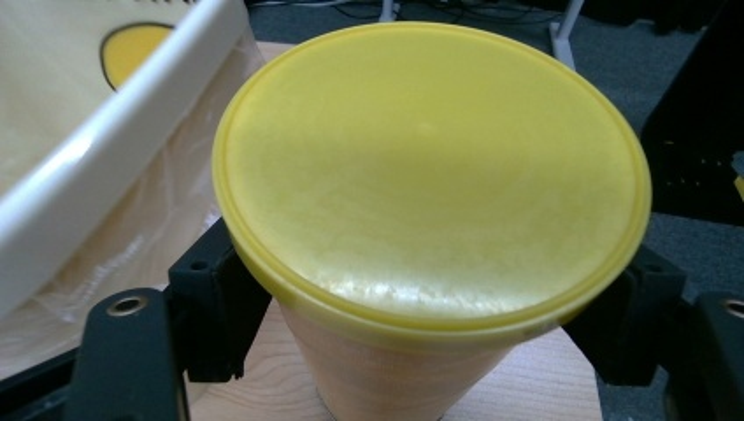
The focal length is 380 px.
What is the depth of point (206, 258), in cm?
7.3
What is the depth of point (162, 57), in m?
0.11
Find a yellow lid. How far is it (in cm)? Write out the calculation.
Position in the image: (432, 171)
Endpoints: (214, 177), (648, 177)
Size in the image = 648 - 214 = 434 px
Physical size ≈ 8.0 cm
Depth = focal length * physical size / size in the image = 380 * 8.0 / 434 = 7.0 cm
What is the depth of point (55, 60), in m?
0.20
